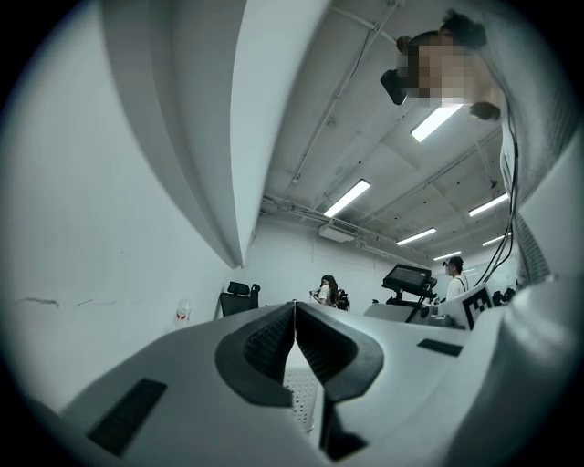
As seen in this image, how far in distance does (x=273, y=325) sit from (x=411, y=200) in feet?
13.06

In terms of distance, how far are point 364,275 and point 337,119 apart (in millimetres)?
4467

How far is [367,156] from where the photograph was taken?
207.1cm

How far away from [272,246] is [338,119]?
10.615 feet

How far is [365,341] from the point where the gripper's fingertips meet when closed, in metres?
0.07

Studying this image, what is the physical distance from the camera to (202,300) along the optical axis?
0.96 meters

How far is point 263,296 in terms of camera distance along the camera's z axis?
131.48 inches

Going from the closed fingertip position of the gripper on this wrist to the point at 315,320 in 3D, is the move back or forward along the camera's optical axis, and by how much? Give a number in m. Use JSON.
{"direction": "back", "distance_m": 0.030}

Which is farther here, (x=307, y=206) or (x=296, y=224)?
(x=296, y=224)

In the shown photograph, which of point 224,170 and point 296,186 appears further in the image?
point 296,186

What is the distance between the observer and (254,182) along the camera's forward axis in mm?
1065

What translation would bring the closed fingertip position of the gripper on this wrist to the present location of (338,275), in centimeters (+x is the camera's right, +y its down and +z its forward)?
(139.4, 125.9, 393.4)

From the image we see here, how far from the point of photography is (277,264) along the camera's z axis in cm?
369.8

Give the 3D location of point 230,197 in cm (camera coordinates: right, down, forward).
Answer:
(-28.3, -16.1, 58.5)

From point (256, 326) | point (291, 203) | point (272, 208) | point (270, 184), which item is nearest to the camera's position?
point (256, 326)

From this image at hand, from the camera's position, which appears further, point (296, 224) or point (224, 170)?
point (296, 224)

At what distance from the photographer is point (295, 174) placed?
2396 millimetres

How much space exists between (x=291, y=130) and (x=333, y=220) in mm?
2503

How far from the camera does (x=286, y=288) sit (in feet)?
11.68

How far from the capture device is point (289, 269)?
12.273 feet

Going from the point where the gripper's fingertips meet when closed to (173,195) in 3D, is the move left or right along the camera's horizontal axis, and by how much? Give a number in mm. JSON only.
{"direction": "left", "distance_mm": 404}

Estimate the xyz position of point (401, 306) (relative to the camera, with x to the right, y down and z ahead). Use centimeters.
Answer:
(27.0, 18.4, 26.3)

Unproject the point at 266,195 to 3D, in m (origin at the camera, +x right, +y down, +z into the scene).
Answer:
(-0.618, -0.890, 3.203)

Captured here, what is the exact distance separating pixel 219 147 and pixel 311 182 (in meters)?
2.71

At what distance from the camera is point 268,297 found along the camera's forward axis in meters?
3.37

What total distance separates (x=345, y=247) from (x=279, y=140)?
12.161 feet

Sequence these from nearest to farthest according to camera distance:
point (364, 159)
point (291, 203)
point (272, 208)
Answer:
point (364, 159) < point (291, 203) < point (272, 208)
